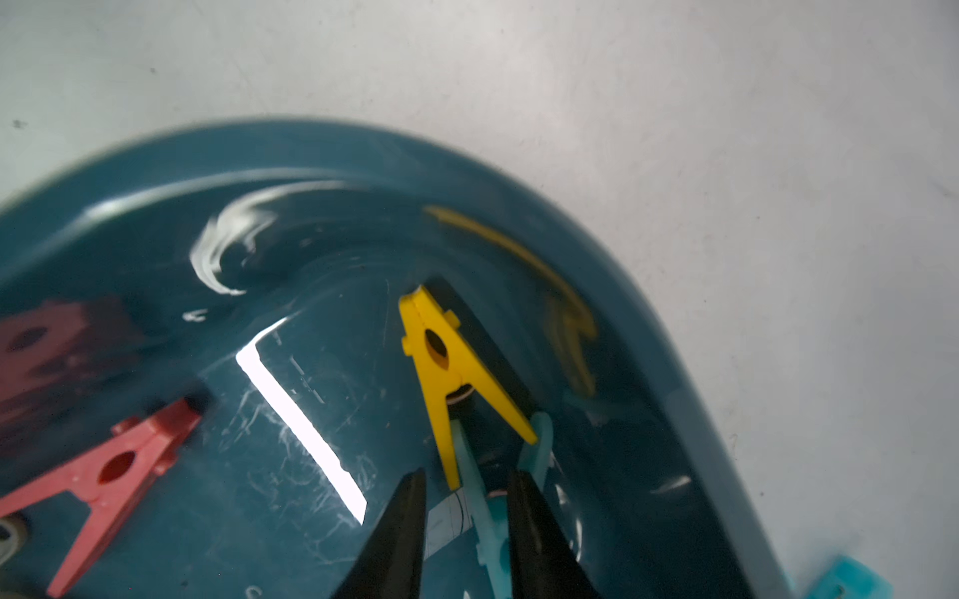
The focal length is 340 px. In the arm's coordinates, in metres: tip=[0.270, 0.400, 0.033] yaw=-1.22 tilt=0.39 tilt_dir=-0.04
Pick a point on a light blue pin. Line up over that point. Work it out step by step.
Light blue pin: pixel (488, 524)
Spot straight below the gripper: (468, 473)
Error right in the image ≈ 0.007 m
Error up in the image ≈ -0.014 m
Image right, in the arm's axes = (cos(yaw), sin(yaw)) = (cos(-1.22), sin(-1.22)) = (0.344, -0.939)
Image up, in the arm's axes = (-sin(yaw), cos(yaw)) = (0.939, 0.344)
Move = error right * image right + error up * image up = 0.007 * (0.344, -0.939) + (-0.014) * (0.939, 0.344) = (-0.011, -0.011) m
Goal = tip + move = (0.270, 0.400) + (-0.011, -0.011) = (0.259, 0.389) m
Distance to move = sqrt((-0.011)^2 + (-0.011)^2) = 0.016 m
Lined up before the move (within 0.02 m)? 0.016 < 0.02, so yes
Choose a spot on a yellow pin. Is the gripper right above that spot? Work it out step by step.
Yellow pin: pixel (446, 371)
Spot straight below the gripper: (468, 473)
Error right in the image ≈ -0.007 m
Error up in the image ≈ 0.031 m
Image right, in the arm's axes = (cos(yaw), sin(yaw)) = (cos(-1.22), sin(-1.22)) = (0.344, -0.939)
Image up, in the arm's axes = (-sin(yaw), cos(yaw)) = (0.939, 0.344)
Move = error right * image right + error up * image up = -0.007 * (0.344, -0.939) + 0.031 * (0.939, 0.344) = (0.027, 0.017) m
Goal = tip + move = (0.270, 0.400) + (0.027, 0.017) = (0.297, 0.417) m
Distance to move = sqrt(0.027^2 + 0.017^2) = 0.032 m
Lined up (within 0.02 m)? 0.032 >= 0.02, so no
